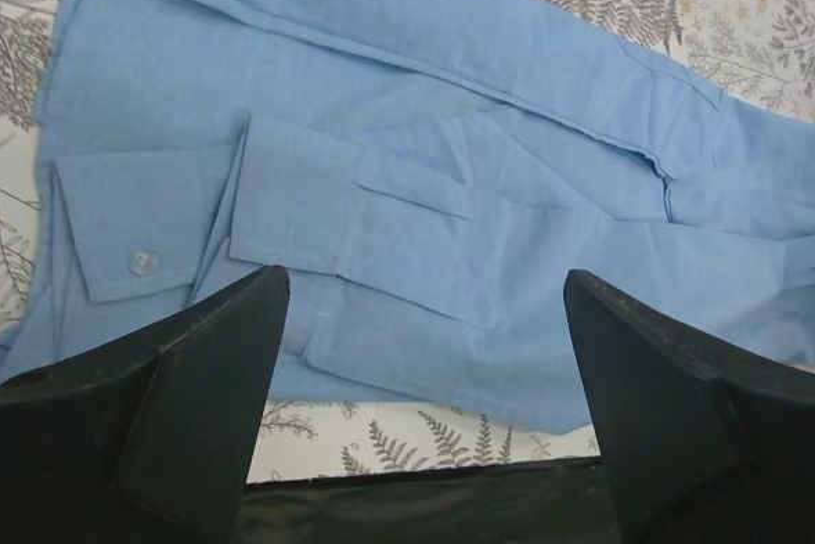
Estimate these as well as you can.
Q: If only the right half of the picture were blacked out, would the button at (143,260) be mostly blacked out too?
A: no
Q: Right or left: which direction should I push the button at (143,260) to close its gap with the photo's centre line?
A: right
